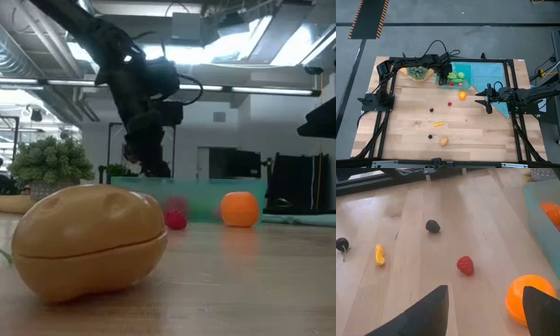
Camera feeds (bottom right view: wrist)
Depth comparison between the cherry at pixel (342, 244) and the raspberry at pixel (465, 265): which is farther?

the cherry

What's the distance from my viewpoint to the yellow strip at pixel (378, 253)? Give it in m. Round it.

0.37 metres

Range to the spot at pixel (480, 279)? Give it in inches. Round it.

12 inches

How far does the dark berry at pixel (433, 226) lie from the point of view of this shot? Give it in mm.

395 millimetres

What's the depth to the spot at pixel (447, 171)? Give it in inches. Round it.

24 inches

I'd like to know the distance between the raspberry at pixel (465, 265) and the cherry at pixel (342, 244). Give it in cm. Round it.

25 centimetres

